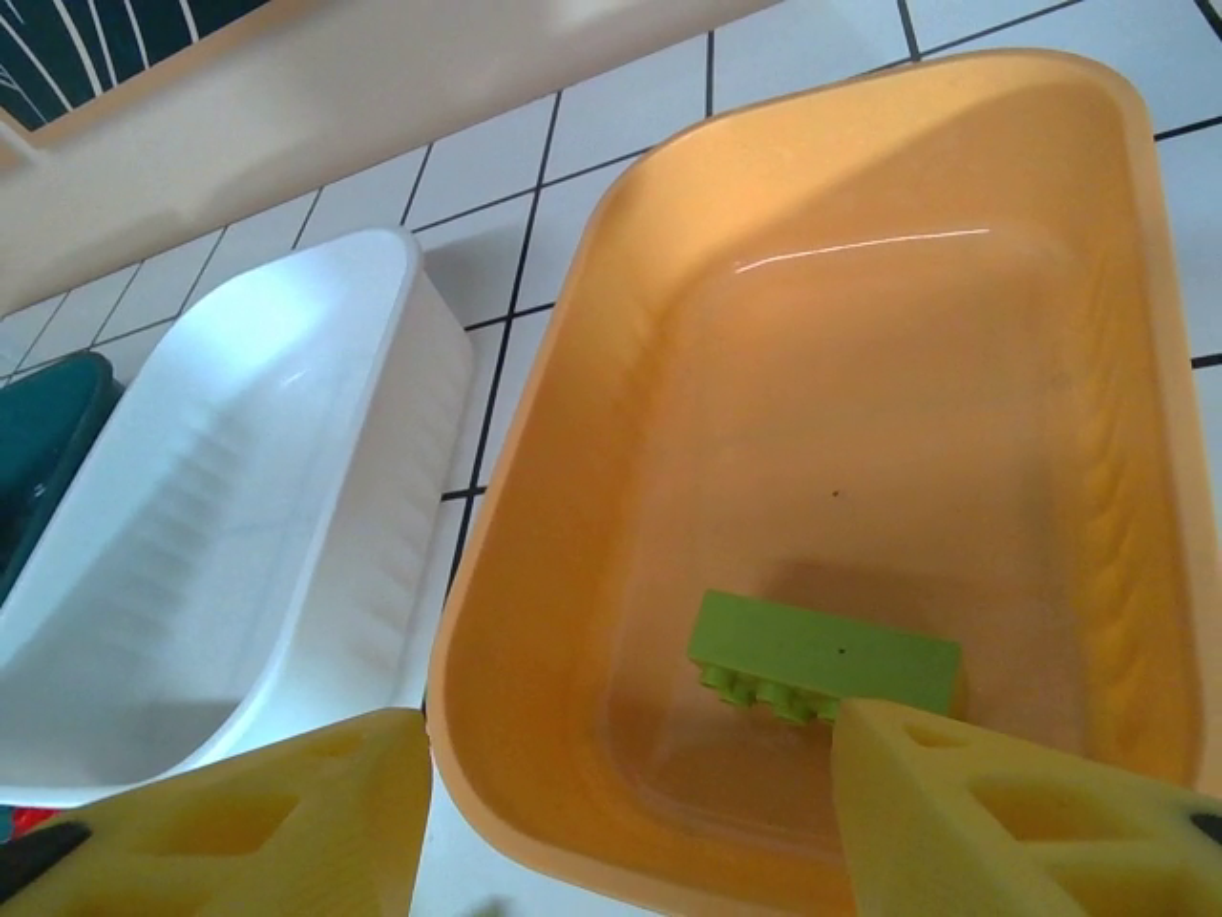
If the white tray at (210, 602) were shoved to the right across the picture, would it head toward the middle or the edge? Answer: the middle
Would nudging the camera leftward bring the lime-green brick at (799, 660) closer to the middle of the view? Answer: no
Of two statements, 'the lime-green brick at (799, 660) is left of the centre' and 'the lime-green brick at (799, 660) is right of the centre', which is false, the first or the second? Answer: the first
